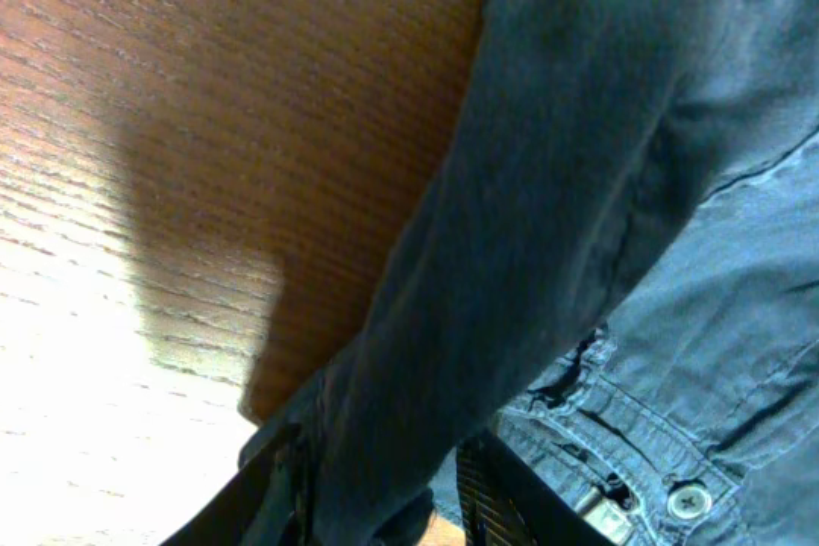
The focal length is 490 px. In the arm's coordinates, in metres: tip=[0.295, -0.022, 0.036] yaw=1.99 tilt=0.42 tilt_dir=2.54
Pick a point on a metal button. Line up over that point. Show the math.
Metal button: pixel (683, 501)
Where the gripper would land: (324, 358)
Error right in the image ≈ 0.117 m
Error up in the image ≈ -0.059 m
Image right, in the arm's axes = (cos(yaw), sin(yaw)) = (cos(1.99), sin(1.99)) = (-0.407, 0.913)
Image up, in the arm's axes = (-sin(yaw), cos(yaw)) = (-0.913, -0.407)
Move = error right × image right + error up × image up = 0.117 × (-0.407, 0.913) + (-0.059) × (-0.913, -0.407) = (0.006, 0.131) m
New position = tip + move = (0.295, -0.022) + (0.006, 0.131) = (0.301, 0.109) m
Distance to move = √(0.006² + 0.131²) = 0.131 m
Lined up to begin with (within 0.02 m)? 0.131 ≥ 0.02, so no
